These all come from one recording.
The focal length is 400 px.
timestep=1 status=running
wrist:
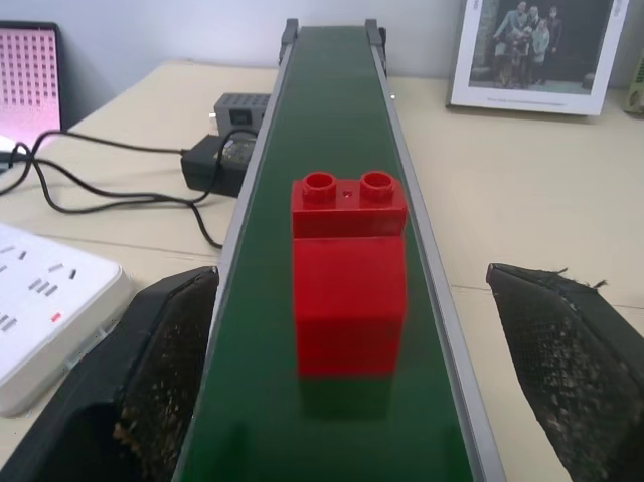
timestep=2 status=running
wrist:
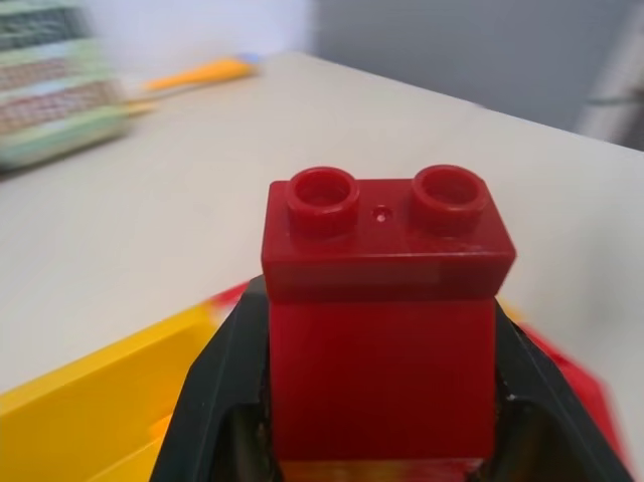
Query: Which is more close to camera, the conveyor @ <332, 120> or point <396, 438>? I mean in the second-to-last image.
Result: point <396, 438>
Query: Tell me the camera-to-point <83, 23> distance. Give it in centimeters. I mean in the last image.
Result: 42.2
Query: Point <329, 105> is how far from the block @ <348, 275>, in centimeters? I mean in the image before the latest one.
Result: 23.7
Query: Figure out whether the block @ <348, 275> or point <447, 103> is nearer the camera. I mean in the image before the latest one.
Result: block @ <348, 275>
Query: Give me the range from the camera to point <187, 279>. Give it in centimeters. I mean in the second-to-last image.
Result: 8.4
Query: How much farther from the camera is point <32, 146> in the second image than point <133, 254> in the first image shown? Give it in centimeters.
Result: 11.7
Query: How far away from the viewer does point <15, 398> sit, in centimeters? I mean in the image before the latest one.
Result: 19.7
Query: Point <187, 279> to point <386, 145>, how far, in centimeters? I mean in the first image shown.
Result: 20.9
